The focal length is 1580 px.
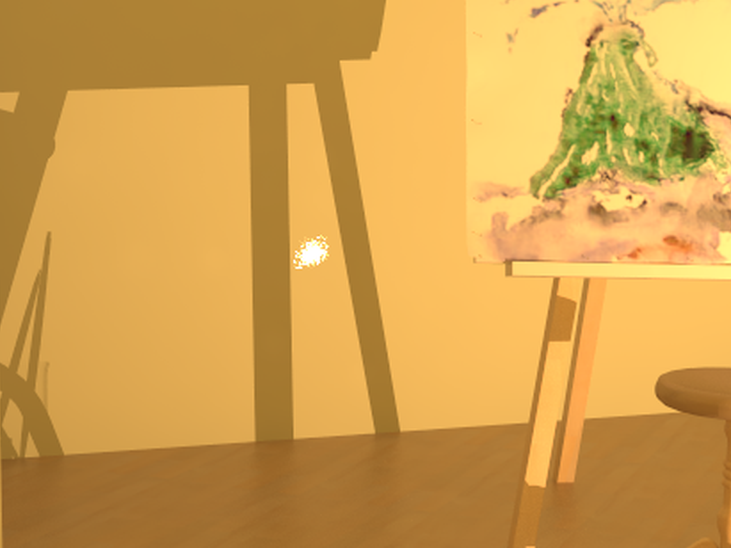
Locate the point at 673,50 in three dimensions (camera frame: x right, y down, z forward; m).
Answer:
(0.69, -0.50, 3.54)

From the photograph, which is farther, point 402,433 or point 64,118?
point 402,433

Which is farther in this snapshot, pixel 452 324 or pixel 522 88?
pixel 452 324

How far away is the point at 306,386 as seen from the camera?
4.95 m

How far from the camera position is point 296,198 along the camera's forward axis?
4.86 m

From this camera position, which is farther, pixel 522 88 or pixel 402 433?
pixel 402 433

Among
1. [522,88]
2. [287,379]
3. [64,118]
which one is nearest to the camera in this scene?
[522,88]

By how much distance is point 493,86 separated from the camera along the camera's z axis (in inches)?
137

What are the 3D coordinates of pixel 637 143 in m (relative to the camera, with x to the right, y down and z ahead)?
(0.61, -0.29, 3.51)

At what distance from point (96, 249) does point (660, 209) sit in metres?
1.83

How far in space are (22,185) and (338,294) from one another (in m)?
1.00

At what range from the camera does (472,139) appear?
3.46 m

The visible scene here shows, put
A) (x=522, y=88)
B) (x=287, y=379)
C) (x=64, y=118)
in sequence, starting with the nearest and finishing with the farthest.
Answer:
1. (x=522, y=88)
2. (x=64, y=118)
3. (x=287, y=379)

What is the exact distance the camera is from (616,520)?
13.4ft

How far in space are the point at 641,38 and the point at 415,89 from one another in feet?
4.93

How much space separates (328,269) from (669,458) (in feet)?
3.96

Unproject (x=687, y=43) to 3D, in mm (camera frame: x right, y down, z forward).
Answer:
(725, -520, 3548)

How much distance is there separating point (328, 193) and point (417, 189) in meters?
0.30

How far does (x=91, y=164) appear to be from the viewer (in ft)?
15.1

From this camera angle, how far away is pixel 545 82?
349 cm

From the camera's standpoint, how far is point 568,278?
3.52 m

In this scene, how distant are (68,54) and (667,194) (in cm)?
187

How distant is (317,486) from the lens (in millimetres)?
4377
